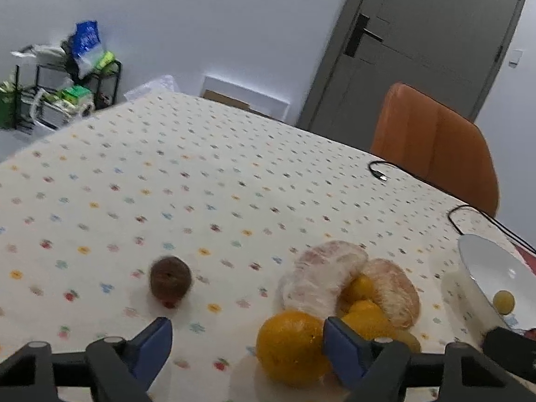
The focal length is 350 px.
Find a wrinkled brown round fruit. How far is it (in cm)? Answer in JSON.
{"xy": [172, 280], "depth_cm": 18.0}
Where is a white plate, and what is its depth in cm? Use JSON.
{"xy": [490, 265], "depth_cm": 33.9}
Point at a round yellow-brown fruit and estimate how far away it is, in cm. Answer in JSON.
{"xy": [290, 356], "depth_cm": 15.3}
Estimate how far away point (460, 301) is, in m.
0.288
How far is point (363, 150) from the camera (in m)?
1.694
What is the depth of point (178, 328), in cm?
17.8
